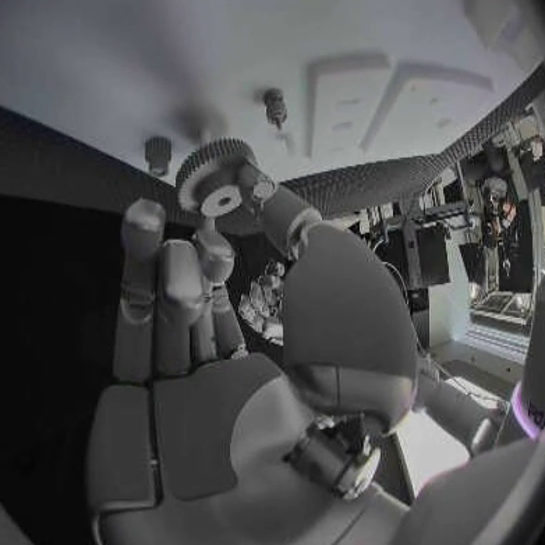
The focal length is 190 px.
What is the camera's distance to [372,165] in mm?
244

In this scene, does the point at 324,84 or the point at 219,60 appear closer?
the point at 219,60

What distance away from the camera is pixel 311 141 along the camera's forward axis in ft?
0.51

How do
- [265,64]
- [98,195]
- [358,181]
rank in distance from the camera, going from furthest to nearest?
[358,181] → [98,195] → [265,64]

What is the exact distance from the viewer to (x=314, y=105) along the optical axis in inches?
4.22

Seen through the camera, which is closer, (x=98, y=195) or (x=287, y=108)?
(x=287, y=108)

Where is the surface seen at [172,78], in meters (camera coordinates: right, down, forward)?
(-0.052, -0.083, 0.069)

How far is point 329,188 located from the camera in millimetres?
327

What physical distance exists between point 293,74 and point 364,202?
0.47 m

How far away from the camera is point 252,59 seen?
0.237ft

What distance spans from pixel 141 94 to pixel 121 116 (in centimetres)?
2.2

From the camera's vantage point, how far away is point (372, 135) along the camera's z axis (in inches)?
5.98

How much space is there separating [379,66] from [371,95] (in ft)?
0.08

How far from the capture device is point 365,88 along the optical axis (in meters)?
0.09

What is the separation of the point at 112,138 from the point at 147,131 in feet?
0.09

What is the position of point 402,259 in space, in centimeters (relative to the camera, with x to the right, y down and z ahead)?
(81.7, -4.3, 104.0)

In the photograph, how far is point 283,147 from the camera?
16.7 cm

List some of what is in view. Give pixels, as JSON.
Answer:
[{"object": "gear", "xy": [216, 180]}]
